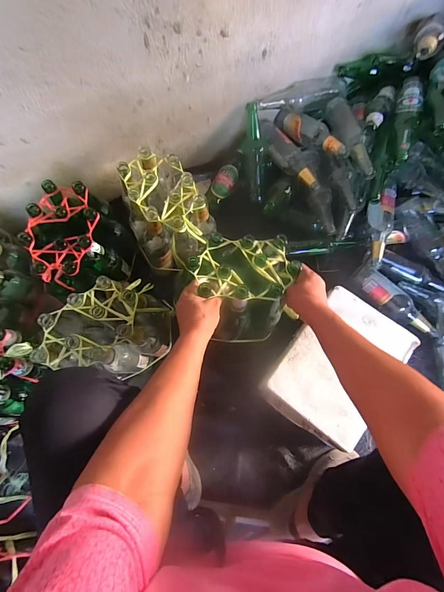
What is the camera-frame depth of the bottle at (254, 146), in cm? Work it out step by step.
Opposite edges: (248, 103), (260, 204)
Physical size across the view ≈ 29.4 cm
Size in the image = √((260 - 248)² + (204 - 103)²) = 102 px
Focal length ≈ 310 px
Depth = focal length · physical size / size in the image = 310 · 29.4 / 102 = 89.4 cm
